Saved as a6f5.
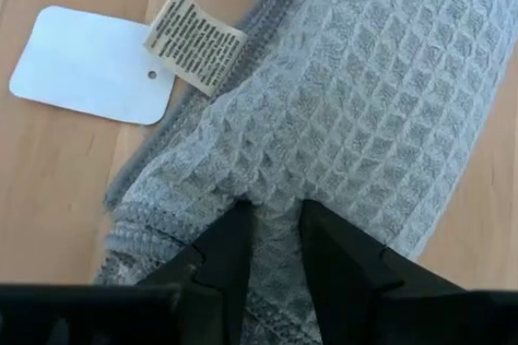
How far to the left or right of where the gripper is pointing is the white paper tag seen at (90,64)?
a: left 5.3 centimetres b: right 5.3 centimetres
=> a
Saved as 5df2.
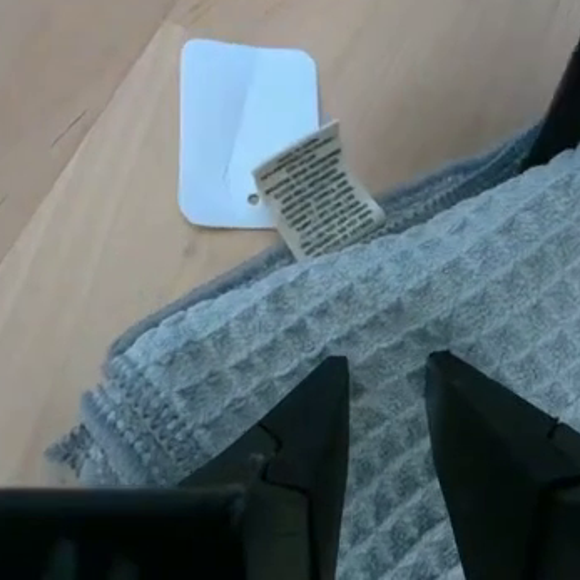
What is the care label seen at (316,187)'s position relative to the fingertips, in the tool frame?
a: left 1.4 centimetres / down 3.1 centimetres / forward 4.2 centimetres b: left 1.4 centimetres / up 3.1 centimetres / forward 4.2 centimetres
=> b
